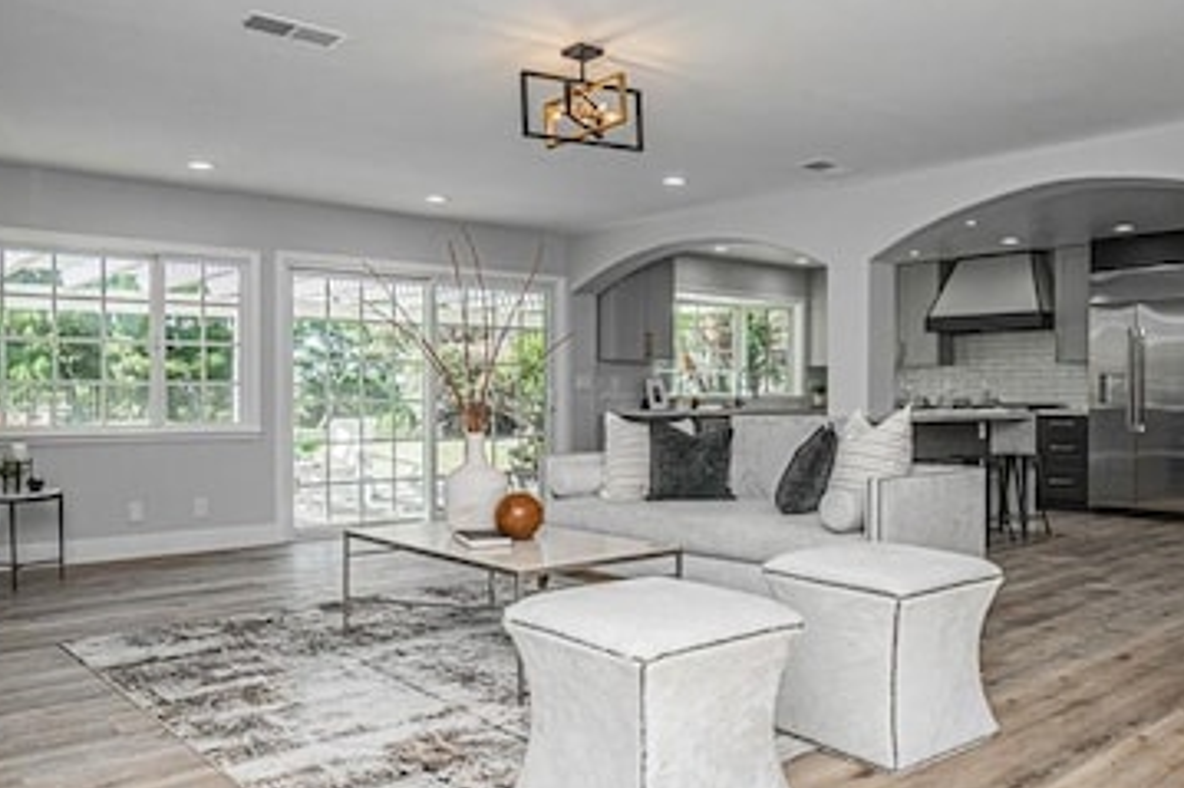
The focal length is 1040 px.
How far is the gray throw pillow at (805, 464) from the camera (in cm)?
450.0
